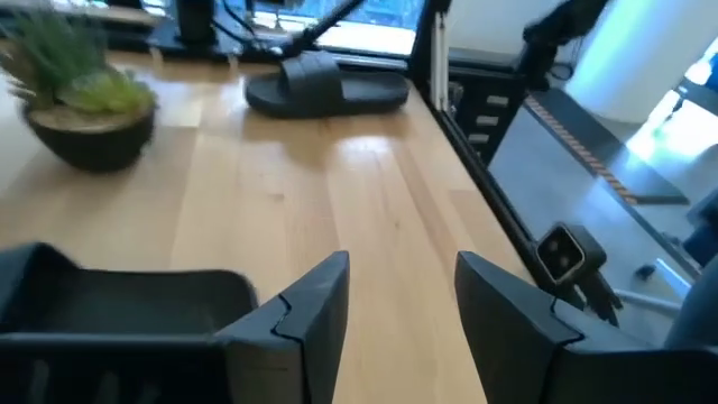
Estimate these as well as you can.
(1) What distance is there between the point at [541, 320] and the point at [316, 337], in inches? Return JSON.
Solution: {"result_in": 1.6}
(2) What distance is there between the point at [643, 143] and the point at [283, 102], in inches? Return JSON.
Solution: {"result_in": 104.6}
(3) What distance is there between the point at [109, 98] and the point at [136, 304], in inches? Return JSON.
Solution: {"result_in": 7.0}
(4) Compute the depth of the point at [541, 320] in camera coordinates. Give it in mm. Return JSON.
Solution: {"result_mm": 64}
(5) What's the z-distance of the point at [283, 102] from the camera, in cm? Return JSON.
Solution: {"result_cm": 45.6}
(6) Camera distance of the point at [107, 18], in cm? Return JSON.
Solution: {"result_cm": 57.3}
